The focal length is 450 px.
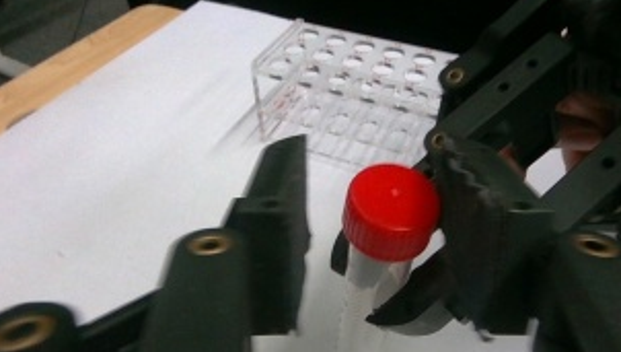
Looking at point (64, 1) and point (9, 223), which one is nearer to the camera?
point (9, 223)

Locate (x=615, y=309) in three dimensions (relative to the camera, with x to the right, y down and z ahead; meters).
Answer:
(0.038, 0.017, 0.054)

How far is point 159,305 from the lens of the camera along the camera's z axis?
2.37 inches

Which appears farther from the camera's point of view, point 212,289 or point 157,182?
point 157,182

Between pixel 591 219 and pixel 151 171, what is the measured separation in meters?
0.316

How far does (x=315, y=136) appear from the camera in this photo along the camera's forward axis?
36.9 cm

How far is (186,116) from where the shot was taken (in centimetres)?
40.2

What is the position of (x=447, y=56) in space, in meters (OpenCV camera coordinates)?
(0.103, -0.090, 0.329)

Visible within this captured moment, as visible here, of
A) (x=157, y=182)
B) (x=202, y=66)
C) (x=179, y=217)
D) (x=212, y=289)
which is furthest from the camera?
(x=202, y=66)

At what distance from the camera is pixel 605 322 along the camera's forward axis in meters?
0.052

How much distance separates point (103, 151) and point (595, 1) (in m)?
0.357

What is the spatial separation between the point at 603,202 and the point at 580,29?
5.3cm

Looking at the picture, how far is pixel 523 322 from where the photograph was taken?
0.078 meters

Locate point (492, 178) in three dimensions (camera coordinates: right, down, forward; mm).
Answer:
(33, 0, 80)

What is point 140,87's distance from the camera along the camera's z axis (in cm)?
43.7

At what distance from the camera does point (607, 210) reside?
104mm

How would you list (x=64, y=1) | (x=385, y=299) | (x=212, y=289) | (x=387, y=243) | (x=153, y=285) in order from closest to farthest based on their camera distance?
(x=212, y=289) → (x=387, y=243) → (x=385, y=299) → (x=153, y=285) → (x=64, y=1)

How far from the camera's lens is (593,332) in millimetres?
54

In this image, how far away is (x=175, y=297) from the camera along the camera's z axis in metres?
0.061

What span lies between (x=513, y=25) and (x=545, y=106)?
0.027m

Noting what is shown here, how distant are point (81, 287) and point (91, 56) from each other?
1.067 ft

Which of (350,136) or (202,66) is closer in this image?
(350,136)
